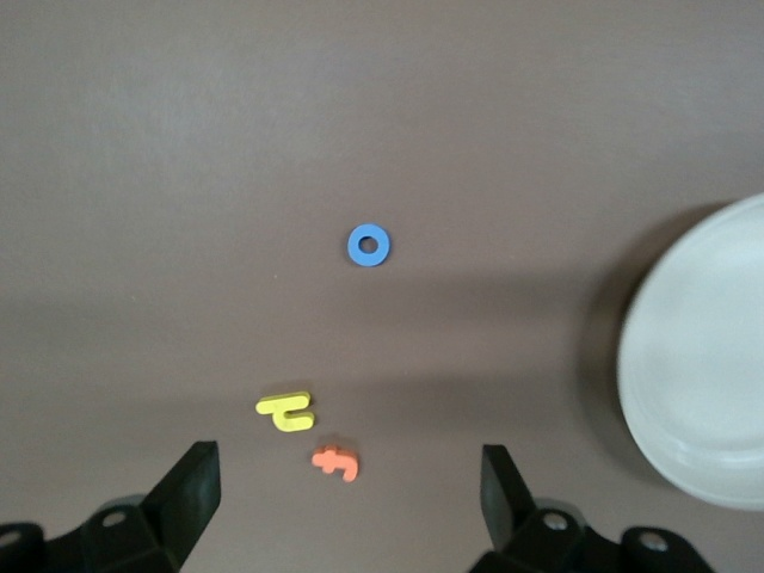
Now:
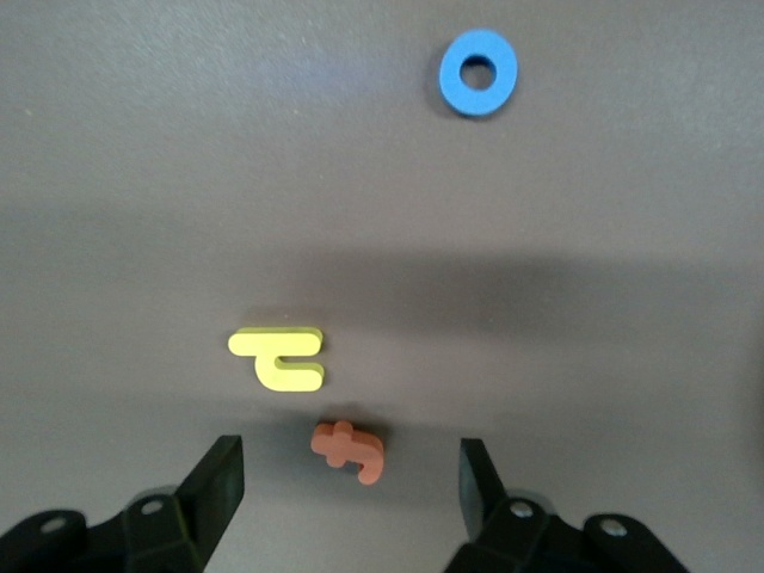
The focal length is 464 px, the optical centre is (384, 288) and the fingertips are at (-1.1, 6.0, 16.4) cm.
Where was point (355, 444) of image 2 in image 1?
[339, 457]
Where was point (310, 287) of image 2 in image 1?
[299, 368]
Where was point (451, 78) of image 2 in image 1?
[354, 248]
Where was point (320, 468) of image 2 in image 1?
[318, 474]
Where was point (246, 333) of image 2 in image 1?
[265, 401]
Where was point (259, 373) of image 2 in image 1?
[276, 422]
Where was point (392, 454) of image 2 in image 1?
[364, 461]
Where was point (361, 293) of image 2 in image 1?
[328, 368]
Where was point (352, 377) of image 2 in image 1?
[332, 418]
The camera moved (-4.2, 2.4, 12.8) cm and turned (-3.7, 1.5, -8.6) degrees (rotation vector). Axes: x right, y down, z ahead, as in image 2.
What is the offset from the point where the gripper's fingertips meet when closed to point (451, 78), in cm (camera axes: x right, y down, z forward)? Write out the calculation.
Same point in image 1: (354, 248)
Lens distortion: small
Corrected for the turn = (354, 248) rotated by (3.7, -1.5, 8.6) degrees = (350, 213)
Disparity in y = 213 - 78 = 135 px
Pixels from centre = 213 - 288 = -75 px
Depth = (focal length * move down - pixels from centre * move ahead) / disparity = (464 * 2.4 - (-75) * 12.8) / 135 = (1113.6 - (-960)) / 135 = 2073.6 / 135 = 15.4 cm
Right of the camera = (x - centre x) * depth / focal length = (451 - 384) * 15.4 / 464 = 2.2 cm
Down from the camera = (y - centre y) * depth / focal length = (78 - 288) * 15.4 / 464 = -7.0 cm
Offset = (right, down, depth) - fingertips = (2.2, -7.0, 15.4) - (-1.1, 6.0, 16.4) = (3.3, -13.0, -1.0) cm
Would the fingertips close on that exact spot? no
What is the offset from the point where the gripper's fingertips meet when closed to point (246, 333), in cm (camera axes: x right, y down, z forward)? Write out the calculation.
Same point in image 1: (265, 401)
Lens distortion: small
Corrected for the turn = (265, 401) rotated by (3.7, -1.5, 8.6) degrees = (240, 351)
Disparity in y = 351 - 333 = 18 px
Pixels from centre = 351 - 288 = 63 px
Depth = (focal length * move down - pixels from centre * move ahead) / disparity = (464 * 2.4 - 63 * 12.8) / 18 = (1113.6 - 806.4) / 18 = 307.2 / 18 = 17.1 cm
Right of the camera = (x - centre x) * depth / focal length = (246 - 384) * 17.1 / 464 = -5.1 cm
Down from the camera = (y - centre y) * depth / focal length = (333 - 288) * 17.1 / 464 = 1.7 cm
Offset = (right, down, depth) - fingertips = (-5.1, 1.7, 17.1) - (-1.1, 6.0, 16.4) = (-4.0, -4.3, 0.7) cm
Would the fingertips close on that exact spot? no
